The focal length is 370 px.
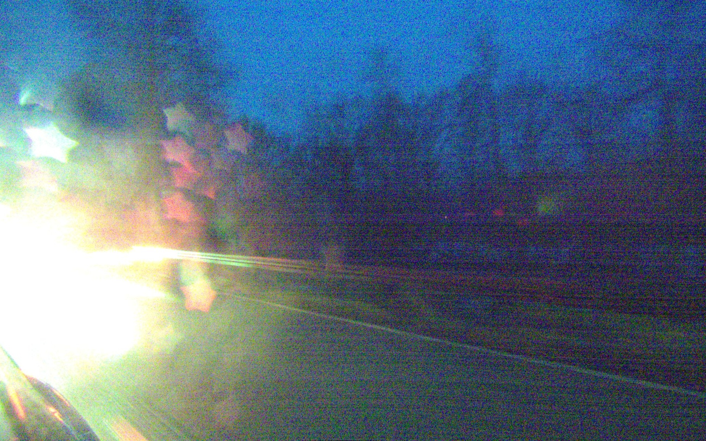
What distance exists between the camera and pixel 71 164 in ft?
114

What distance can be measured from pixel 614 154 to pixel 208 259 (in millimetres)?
27156

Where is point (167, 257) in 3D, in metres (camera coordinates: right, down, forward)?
(-3.72, 0.77, 7.57)

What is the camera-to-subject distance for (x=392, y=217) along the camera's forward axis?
37.4 metres

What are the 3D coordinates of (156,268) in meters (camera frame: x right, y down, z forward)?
(-3.81, 0.96, 7.32)

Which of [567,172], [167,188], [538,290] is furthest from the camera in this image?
[167,188]

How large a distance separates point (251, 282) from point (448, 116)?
53.7 ft

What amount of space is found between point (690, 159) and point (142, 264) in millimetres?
31667

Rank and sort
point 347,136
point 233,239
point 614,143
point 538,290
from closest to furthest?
point 347,136
point 614,143
point 538,290
point 233,239

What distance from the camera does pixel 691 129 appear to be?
27.6m

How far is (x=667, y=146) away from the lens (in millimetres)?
28806

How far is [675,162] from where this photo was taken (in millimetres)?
28552

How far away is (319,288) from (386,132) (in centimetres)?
3442

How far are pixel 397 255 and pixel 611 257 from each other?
725 inches

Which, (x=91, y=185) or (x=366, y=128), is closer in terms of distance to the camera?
(x=366, y=128)

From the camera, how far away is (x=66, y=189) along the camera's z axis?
35.7m

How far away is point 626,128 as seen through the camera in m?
23.4

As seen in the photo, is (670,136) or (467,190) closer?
(670,136)

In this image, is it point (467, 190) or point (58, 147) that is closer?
point (58, 147)

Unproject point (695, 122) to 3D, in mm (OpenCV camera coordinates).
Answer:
(26076, -7031, 27457)

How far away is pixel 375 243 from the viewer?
111 feet

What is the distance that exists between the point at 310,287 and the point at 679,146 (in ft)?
106

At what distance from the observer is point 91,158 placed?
31457 mm
